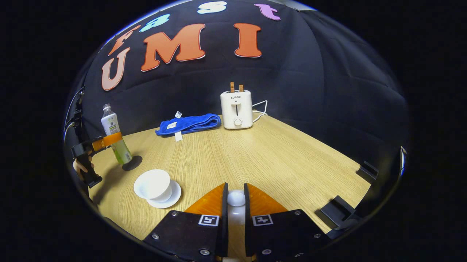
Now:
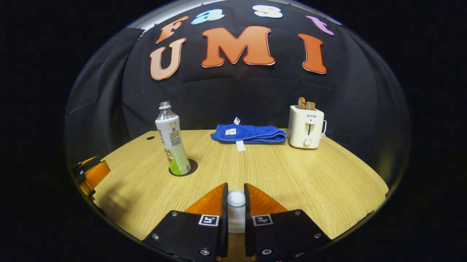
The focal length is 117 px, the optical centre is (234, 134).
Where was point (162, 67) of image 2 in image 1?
[111, 77]
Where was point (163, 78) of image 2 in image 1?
[112, 88]
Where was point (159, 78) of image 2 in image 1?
[108, 89]
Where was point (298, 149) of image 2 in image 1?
[232, 130]
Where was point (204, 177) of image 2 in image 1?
[145, 167]
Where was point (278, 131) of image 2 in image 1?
[211, 117]
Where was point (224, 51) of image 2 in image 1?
[159, 53]
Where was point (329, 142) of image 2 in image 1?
[268, 119]
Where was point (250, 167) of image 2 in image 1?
[182, 153]
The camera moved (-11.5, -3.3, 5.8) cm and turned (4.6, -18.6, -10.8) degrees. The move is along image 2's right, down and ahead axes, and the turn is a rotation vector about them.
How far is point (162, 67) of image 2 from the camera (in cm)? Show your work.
Same point in image 1: (111, 77)
Lens distortion: too large to triangulate
Estimated depth: about 50.7 cm
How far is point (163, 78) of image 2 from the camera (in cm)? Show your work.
Same point in image 1: (112, 88)
Lens distortion: too large to triangulate
Estimated depth: about 55.4 cm
